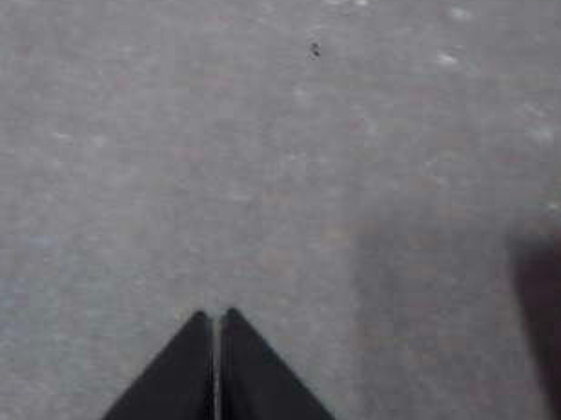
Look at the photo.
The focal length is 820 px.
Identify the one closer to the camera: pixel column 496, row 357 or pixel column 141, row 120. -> pixel column 496, row 357
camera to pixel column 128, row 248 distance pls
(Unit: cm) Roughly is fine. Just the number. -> 32
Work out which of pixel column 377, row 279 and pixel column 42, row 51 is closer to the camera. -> pixel column 377, row 279
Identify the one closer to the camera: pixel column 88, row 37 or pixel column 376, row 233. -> pixel column 376, row 233
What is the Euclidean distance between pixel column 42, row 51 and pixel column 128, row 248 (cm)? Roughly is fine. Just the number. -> 17
